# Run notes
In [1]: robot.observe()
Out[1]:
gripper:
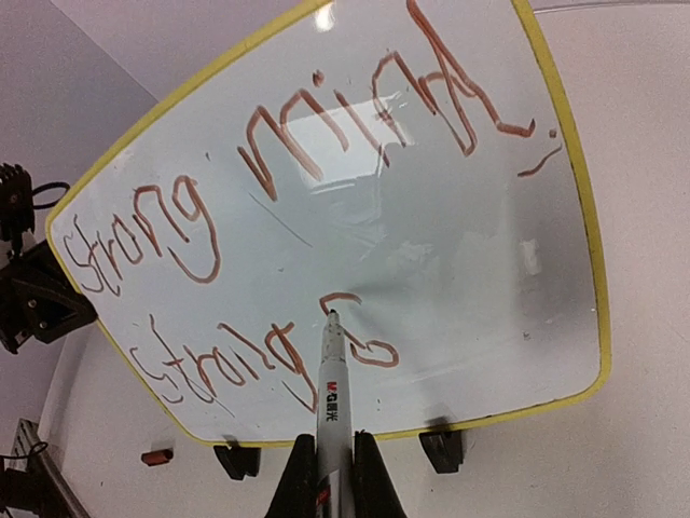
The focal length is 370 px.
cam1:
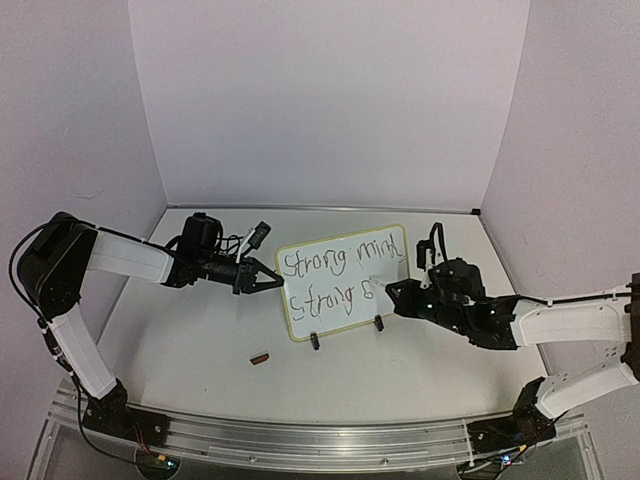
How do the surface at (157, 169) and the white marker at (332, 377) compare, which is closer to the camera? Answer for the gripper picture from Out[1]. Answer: The white marker at (332, 377).
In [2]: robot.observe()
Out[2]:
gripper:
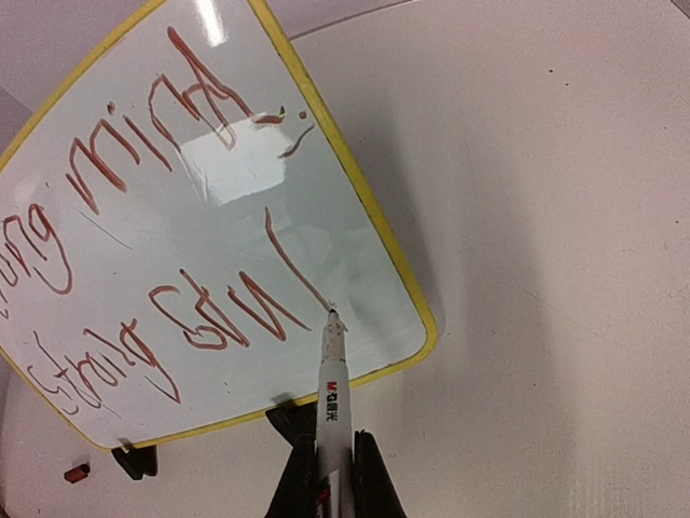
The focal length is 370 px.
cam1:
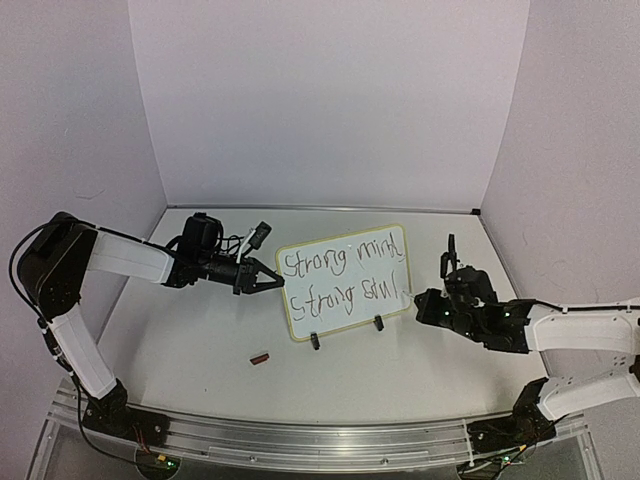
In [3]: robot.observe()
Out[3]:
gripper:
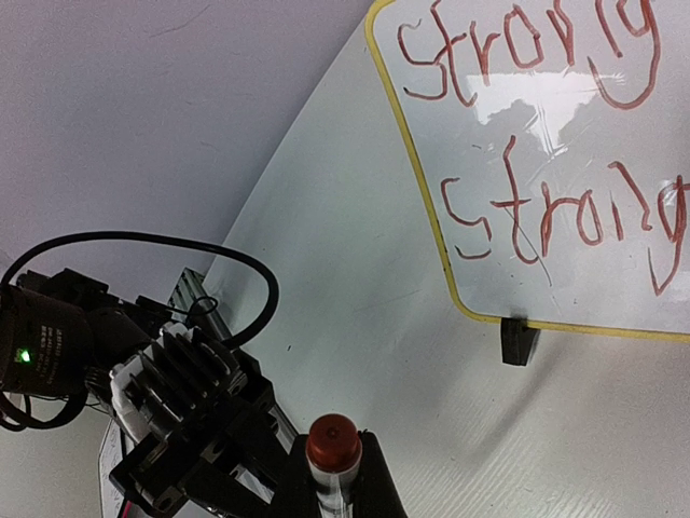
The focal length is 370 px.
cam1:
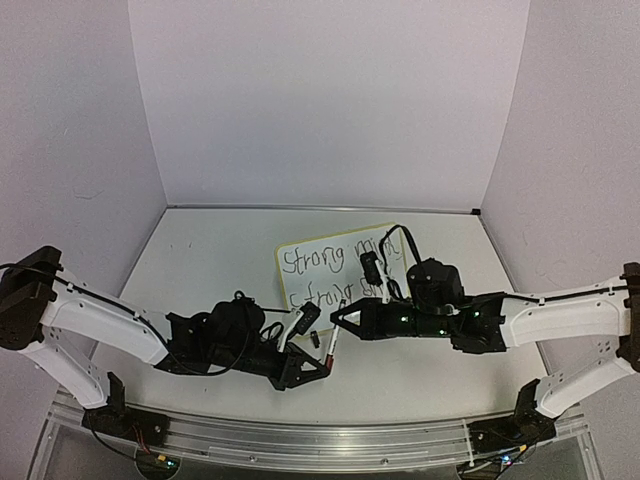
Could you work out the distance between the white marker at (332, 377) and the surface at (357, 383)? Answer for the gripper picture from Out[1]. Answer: About 6.9 cm.
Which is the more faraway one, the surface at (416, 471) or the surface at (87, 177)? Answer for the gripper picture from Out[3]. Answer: The surface at (87, 177).
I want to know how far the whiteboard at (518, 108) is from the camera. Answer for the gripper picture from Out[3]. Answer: About 14.9 cm.
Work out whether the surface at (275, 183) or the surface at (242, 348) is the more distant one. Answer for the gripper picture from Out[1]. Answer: The surface at (242, 348).
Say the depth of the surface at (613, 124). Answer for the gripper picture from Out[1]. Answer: About 22.8 cm.
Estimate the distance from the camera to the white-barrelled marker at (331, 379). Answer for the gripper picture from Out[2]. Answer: About 12.0 cm.
